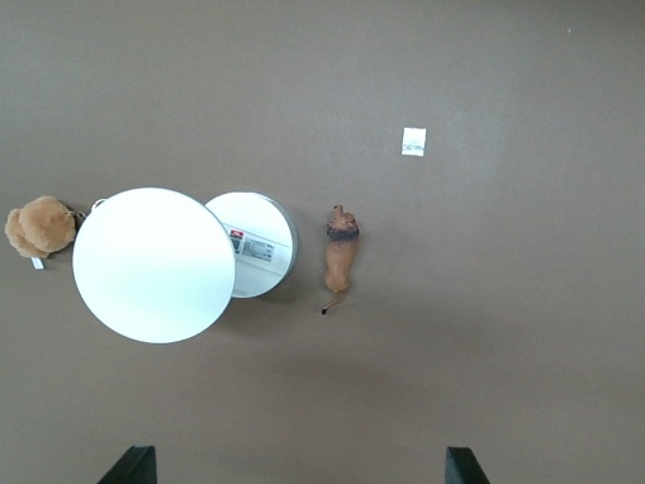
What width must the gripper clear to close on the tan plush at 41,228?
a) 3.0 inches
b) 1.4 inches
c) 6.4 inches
a) 3.0 inches
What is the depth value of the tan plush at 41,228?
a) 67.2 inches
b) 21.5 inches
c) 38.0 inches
b) 21.5 inches
